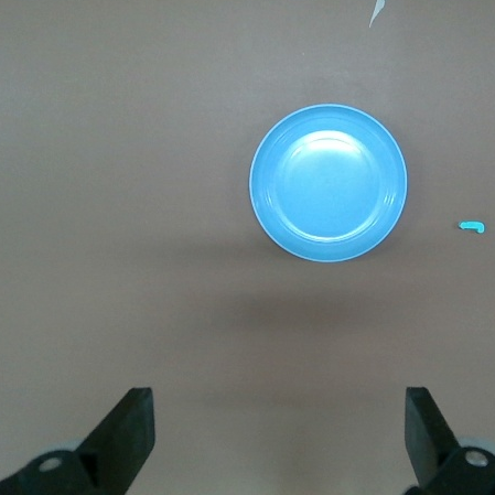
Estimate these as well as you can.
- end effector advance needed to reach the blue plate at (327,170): 0.39 meters
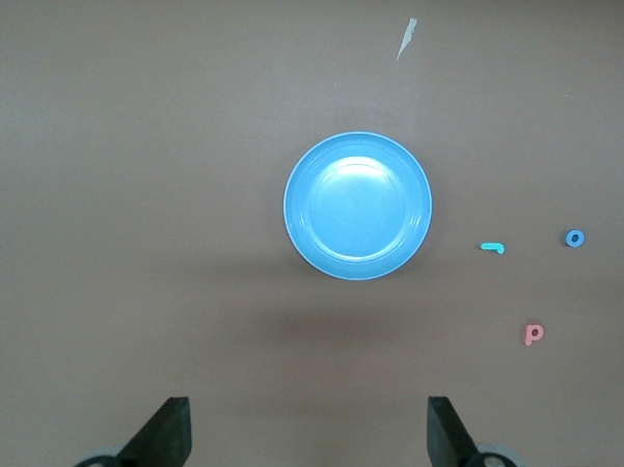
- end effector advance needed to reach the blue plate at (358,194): 0.39 meters
